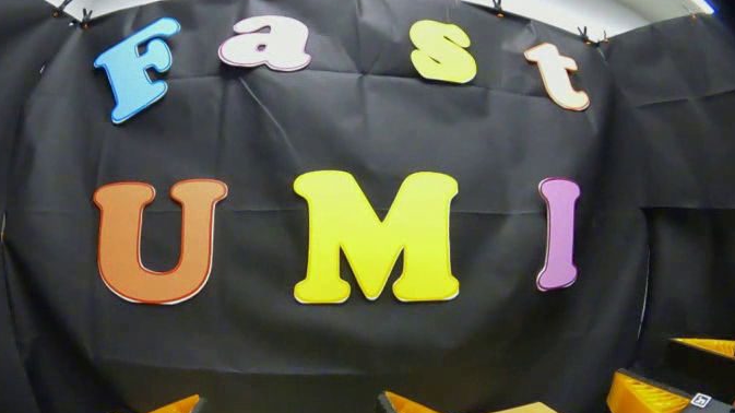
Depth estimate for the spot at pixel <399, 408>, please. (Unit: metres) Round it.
about 0.12 m
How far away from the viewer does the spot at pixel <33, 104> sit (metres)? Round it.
about 0.56 m
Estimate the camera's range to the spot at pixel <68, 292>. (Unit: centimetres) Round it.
about 51 cm
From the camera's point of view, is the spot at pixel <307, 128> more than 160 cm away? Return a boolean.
false
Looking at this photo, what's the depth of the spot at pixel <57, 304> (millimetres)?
about 487 mm
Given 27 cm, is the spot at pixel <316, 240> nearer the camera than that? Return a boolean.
false
